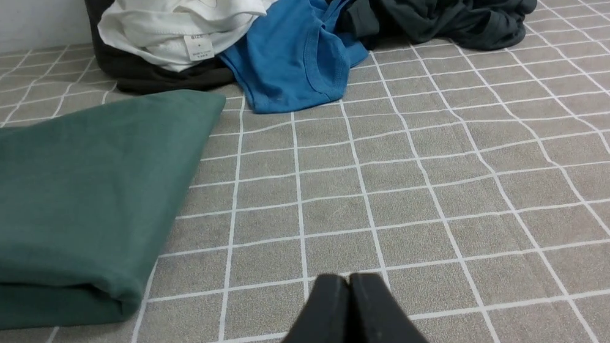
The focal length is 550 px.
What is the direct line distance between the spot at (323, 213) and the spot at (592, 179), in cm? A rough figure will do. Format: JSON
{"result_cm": 20}
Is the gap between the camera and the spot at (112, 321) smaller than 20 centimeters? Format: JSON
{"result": false}
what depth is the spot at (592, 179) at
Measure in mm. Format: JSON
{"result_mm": 405}
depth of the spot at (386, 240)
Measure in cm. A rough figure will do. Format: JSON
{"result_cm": 36}
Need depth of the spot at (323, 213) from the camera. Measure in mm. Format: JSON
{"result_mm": 400}
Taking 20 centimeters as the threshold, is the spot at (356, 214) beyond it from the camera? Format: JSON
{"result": true}
